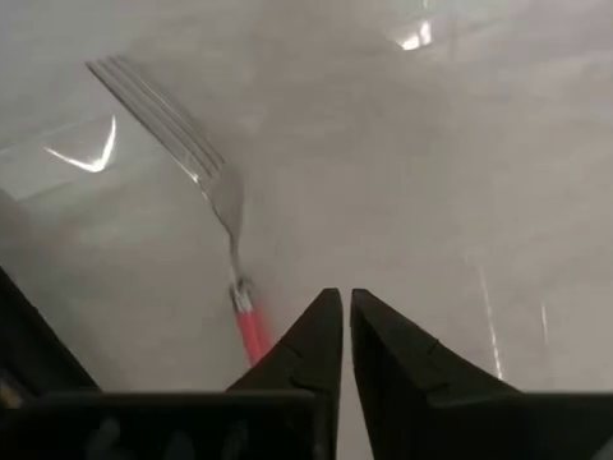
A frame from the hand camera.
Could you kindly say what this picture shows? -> The picture shows a metal fork with a pinkish-red handle lying on a glossy grey surface, with a black gripper in the foreground.
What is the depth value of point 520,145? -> 13.6 centimetres.
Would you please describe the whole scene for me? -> A metal fork with a pinkish-red handle lies on a shiny, pale grey surface. The dark jaws of a gripper reach in from the bottom of the view, near the fork's handle. Bright reflections show on the surface, and another dark object is partly visible at the left edge.
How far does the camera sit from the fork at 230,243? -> 15.4 centimetres.
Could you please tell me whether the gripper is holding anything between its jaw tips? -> No, it's empty.
